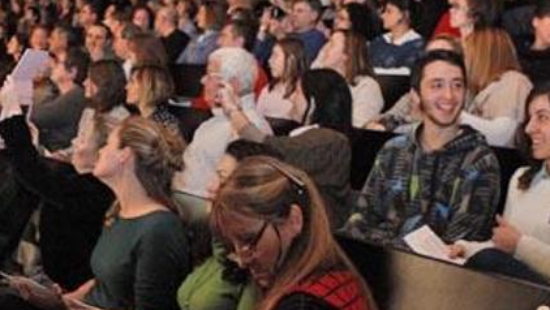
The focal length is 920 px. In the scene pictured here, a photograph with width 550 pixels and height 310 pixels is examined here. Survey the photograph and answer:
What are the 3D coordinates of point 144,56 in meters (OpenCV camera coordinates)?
(-0.56, -0.42, 3.91)

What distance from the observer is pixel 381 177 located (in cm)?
256

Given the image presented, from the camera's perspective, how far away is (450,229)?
2.33 metres

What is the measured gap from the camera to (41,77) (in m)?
4.51

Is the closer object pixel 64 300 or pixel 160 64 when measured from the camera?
pixel 64 300

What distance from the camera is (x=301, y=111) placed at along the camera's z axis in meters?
3.62

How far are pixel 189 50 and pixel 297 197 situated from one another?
14.8 ft

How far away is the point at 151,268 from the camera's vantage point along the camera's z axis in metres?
2.15

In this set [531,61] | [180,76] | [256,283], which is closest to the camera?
[256,283]

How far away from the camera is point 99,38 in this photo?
5.91 metres

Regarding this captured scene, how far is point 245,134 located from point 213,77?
0.44m

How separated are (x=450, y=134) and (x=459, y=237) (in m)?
0.29

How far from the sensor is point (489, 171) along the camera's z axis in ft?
7.71

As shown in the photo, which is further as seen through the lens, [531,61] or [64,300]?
[531,61]

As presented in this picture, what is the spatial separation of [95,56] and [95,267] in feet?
11.8

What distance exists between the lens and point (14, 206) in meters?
2.99

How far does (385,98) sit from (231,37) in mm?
997

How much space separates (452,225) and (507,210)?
5.5 inches

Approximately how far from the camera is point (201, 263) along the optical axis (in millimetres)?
2102

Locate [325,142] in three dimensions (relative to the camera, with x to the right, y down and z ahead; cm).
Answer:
(15, -4, 281)

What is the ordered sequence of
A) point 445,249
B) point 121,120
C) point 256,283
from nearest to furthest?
point 256,283, point 445,249, point 121,120

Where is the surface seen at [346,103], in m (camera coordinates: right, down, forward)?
(0.23, -0.17, 3.06)

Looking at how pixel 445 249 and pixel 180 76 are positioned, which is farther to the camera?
pixel 180 76
